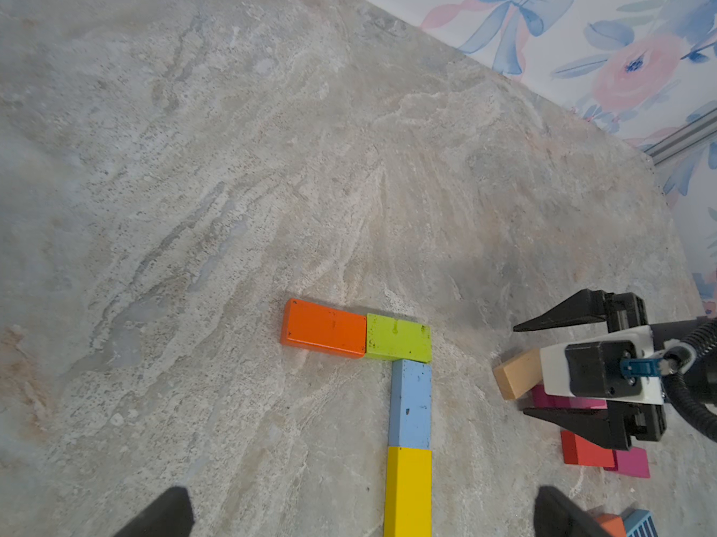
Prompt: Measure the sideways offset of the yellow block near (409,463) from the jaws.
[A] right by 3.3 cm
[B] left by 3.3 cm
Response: A

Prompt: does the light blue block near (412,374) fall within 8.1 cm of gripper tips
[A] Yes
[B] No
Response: B

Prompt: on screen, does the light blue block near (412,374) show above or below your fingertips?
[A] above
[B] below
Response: A

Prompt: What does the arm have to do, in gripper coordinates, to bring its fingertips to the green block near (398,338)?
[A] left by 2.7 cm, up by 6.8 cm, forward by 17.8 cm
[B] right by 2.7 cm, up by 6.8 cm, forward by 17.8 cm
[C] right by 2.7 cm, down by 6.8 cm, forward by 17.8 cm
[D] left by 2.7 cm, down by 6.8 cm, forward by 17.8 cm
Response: C

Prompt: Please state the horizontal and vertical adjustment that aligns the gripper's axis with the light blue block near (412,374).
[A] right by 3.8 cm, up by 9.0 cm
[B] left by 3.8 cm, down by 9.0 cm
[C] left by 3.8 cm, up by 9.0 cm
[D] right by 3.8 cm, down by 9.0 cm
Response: D

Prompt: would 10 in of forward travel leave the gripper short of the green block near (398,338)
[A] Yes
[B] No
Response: B

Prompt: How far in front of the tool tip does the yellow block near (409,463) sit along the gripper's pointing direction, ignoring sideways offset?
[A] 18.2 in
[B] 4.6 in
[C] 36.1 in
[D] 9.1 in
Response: B

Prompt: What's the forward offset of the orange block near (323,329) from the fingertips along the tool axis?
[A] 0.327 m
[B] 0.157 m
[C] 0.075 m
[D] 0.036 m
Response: B

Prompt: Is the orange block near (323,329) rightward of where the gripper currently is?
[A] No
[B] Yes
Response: A

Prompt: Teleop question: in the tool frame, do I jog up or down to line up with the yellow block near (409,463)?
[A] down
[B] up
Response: A

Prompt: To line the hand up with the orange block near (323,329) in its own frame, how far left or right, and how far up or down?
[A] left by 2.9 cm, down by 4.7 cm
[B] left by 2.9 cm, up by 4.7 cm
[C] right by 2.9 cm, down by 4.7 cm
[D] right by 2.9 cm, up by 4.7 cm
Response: A

